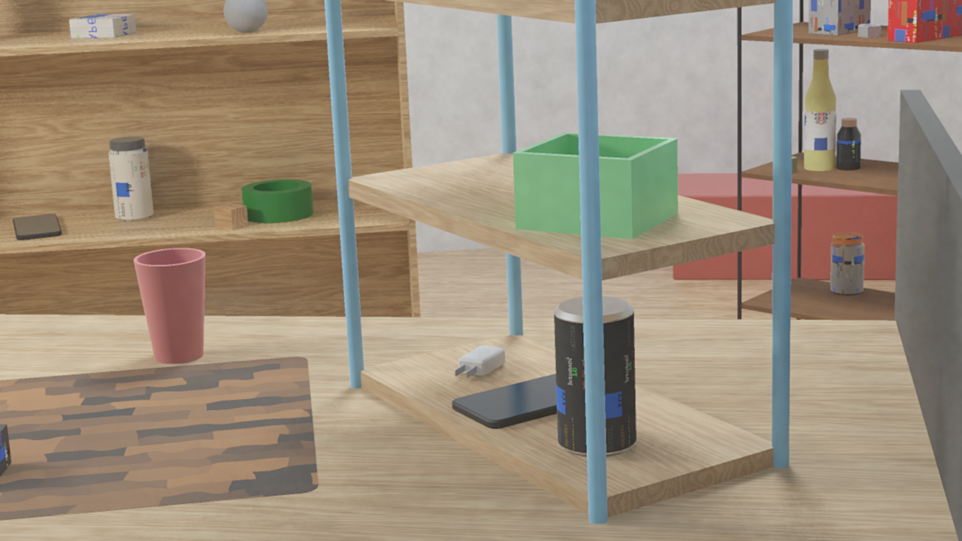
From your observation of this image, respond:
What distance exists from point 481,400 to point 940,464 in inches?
15.82

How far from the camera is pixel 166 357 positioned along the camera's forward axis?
5.477 feet

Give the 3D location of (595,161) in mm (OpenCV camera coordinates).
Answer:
(83, -79, 1165)

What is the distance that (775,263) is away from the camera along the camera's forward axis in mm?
1288

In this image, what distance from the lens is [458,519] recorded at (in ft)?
4.124

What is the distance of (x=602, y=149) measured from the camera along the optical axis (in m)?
1.341

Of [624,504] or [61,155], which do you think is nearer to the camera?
[624,504]

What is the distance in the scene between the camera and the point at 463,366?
1.535 metres

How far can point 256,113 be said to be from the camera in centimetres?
266.1

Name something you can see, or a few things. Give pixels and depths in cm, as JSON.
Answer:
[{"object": "cup", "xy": [173, 302], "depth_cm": 164.7}, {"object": "can", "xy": [614, 376], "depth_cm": 130.5}]

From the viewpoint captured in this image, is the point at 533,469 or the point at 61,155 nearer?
the point at 533,469

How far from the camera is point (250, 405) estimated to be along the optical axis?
5.038ft

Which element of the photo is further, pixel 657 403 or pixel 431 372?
pixel 431 372

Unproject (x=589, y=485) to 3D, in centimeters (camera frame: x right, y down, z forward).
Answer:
(8.3, 16.5, 123.3)

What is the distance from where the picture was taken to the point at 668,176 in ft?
4.273

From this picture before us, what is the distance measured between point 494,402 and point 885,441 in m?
0.342

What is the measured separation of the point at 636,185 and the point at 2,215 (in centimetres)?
169.7

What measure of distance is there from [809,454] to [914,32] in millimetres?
1669
